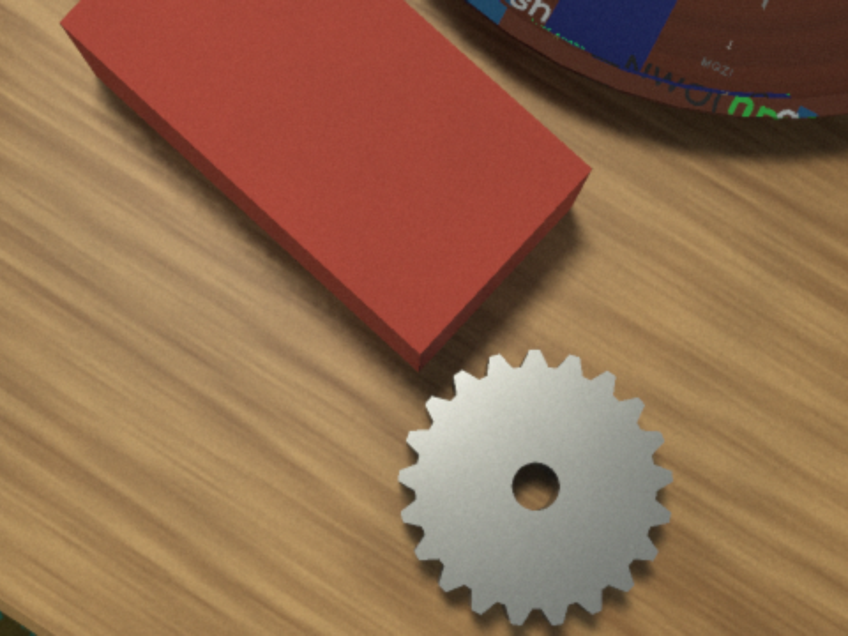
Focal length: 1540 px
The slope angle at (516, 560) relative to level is 0°.
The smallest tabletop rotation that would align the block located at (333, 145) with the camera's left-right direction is 43°.
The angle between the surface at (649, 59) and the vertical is 62°.
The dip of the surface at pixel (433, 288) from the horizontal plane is 0°.
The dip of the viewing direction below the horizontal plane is 82°.
